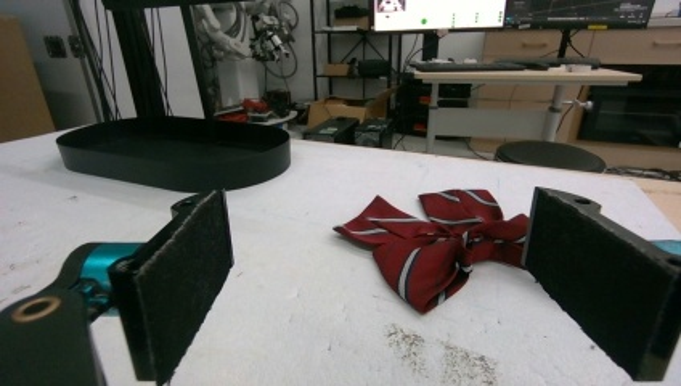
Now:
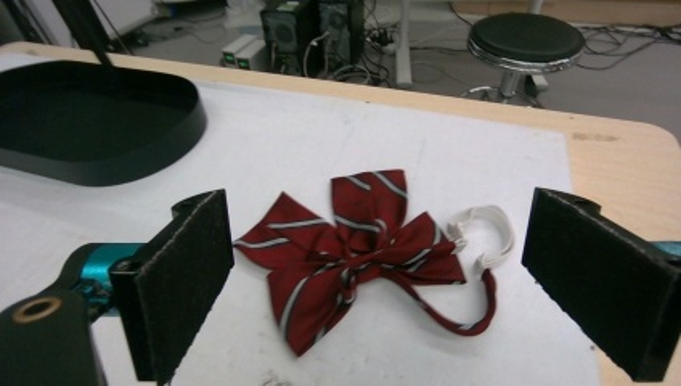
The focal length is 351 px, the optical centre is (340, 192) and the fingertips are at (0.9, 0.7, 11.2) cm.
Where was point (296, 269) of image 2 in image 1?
[405, 244]
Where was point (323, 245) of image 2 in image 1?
[427, 230]
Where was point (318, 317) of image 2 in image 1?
[438, 281]
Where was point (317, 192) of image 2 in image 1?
[407, 202]
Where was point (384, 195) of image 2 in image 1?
[475, 204]
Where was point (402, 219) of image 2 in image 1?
[500, 217]
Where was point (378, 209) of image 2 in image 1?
[473, 212]
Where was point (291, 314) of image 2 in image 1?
[408, 277]
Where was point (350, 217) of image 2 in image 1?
[445, 218]
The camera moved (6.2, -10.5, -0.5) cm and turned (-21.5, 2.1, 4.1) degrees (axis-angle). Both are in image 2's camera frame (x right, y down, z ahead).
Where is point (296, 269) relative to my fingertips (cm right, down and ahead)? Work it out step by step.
Match in image 1: (405, 244)
Lens distortion: small
Without the rotation = (405, 244) rotated by (21.5, -2.1, -4.1) degrees = (391, 106)
Parallax in y = 106 - 269 = -163 px
Pixels from centre = 106 - 192 = -86 px
Depth = (focal length * move down - pixels from centre * move ahead) / parallax = (351 * (-10.5) - (-86) * (-0.5)) / (-163) = (-3685.5 - 43) / (-163) = -3728.5 / (-163) = 22.9 cm
Right of the camera = (x - centre x) * depth / focal length = (296 - 340) * 22.9 / 351 = -2.9 cm
Down from the camera = (y - centre y) * depth / focal length = (269 - 192) * 22.9 / 351 = 5.0 cm
Offset = (right, down, depth) - fingertips = (-2.9, 5.0, 22.9) - (0.9, 0.7, 11.2) = (-3.8, 4.3, 11.7) cm
Between the fingers? no
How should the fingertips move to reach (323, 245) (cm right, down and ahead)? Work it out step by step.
Match in image 1: (427, 230)
Lens distortion: small
Without the rotation = (427, 230) rotated by (21.5, -2.1, -4.1) degrees = (414, 90)
Parallax in y = 90 - 245 = -155 px
Pixels from centre = 90 - 192 = -102 px
Depth = (focal length * move down - pixels from centre * move ahead) / parallax = (351 * (-10.5) - (-102) * (-0.5)) / (-155) = (-3685.5 - 51) / (-155) = -3736.5 / (-155) = 24.1 cm
Right of the camera = (x - centre x) * depth / focal length = (323 - 340) * 24.1 / 351 = -1.2 cm
Down from the camera = (y - centre y) * depth / focal length = (245 - 192) * 24.1 / 351 = 3.6 cm
Offset = (right, down, depth) - fingertips = (-1.2, 3.6, 24.1) - (0.9, 0.7, 11.2) = (-2.1, 2.9, 12.9) cm
Between the fingers? no
